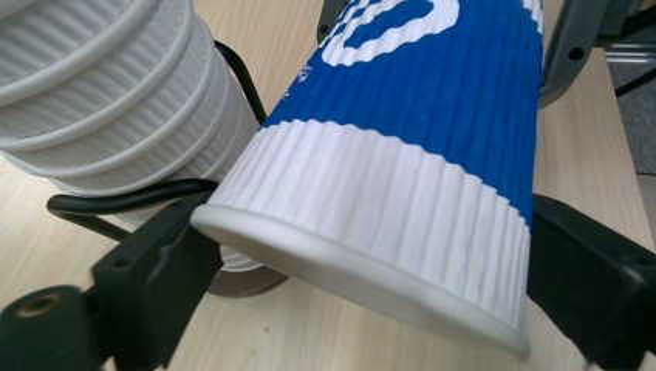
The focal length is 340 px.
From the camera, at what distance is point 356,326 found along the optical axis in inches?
8.17

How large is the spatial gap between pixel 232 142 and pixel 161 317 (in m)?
0.080

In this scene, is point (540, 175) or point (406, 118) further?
point (540, 175)

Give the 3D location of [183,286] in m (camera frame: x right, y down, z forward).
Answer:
(-0.033, 0.023, 0.076)

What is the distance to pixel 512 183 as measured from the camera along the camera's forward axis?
6.6 centimetres

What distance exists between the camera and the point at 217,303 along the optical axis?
0.735 ft

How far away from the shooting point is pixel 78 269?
0.247m

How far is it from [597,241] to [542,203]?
0.056 ft

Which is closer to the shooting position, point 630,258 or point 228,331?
point 630,258

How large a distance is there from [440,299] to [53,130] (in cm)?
10.1

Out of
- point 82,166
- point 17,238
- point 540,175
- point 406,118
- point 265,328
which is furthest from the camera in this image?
point 17,238

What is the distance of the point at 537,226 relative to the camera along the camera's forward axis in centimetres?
8.2

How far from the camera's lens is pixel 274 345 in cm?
20.8

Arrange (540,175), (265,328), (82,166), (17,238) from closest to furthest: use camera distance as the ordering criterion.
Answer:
(82,166)
(265,328)
(540,175)
(17,238)

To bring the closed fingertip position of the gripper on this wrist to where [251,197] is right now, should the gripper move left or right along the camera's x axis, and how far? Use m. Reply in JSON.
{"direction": "left", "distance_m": 0.023}

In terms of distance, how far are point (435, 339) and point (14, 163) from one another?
0.212 meters

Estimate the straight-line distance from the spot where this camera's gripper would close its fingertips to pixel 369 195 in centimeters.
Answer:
5.7

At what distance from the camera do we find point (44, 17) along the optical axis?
70mm

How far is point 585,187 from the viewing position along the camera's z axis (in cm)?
23.5

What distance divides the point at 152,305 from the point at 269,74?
0.950 feet

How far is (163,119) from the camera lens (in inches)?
3.99

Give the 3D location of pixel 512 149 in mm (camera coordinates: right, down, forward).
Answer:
(37, -7, 68)

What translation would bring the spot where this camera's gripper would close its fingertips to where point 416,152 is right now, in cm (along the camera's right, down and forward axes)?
(0.6, -1.3, -5.3)

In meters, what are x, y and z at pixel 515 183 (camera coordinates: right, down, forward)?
(0.037, 0.000, 0.067)

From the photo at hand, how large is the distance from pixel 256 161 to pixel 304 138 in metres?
0.011

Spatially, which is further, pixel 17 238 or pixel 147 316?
pixel 17 238

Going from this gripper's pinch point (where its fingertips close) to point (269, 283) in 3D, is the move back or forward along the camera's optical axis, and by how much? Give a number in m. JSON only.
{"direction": "forward", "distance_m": 0.103}
